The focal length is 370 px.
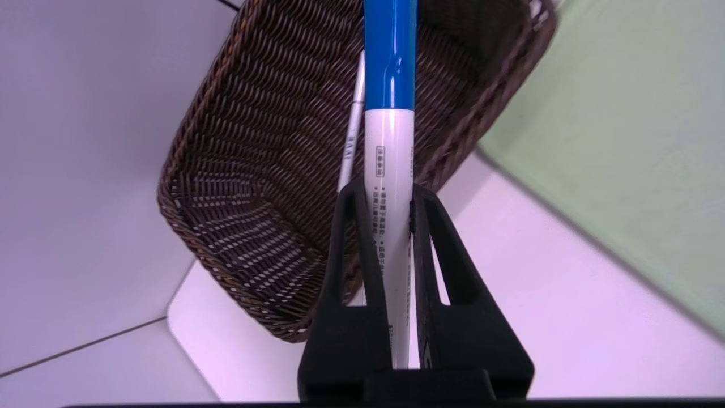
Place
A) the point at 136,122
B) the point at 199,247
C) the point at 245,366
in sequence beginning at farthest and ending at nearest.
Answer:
the point at 245,366 > the point at 199,247 > the point at 136,122

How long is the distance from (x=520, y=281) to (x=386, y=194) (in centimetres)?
20.9

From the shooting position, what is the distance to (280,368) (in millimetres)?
414

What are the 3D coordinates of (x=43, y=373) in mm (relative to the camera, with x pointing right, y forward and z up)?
(-327, 372, -172)

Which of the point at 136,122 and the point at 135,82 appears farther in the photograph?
the point at 136,122

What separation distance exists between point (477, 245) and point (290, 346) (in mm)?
236

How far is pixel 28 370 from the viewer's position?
0.367 m

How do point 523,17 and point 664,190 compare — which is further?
point 664,190

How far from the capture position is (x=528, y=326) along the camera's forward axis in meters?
0.295

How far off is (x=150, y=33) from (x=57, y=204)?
152mm

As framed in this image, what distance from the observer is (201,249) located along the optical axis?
0.308 meters

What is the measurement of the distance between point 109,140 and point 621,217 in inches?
15.16

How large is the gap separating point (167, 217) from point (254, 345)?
0.196 m

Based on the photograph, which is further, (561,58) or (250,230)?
(250,230)

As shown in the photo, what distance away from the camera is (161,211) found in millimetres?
320

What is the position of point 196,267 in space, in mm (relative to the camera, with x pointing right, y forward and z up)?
(-214, 470, -78)

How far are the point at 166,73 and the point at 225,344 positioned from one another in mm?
326

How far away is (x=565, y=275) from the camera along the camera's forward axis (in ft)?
0.926

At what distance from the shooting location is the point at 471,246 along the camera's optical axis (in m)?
0.314

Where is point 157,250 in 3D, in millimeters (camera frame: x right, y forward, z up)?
(-226, 401, -49)

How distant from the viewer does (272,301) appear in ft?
0.969

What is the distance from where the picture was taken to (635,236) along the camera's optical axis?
26.0 centimetres

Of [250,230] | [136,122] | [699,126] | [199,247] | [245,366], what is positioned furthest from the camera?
[245,366]
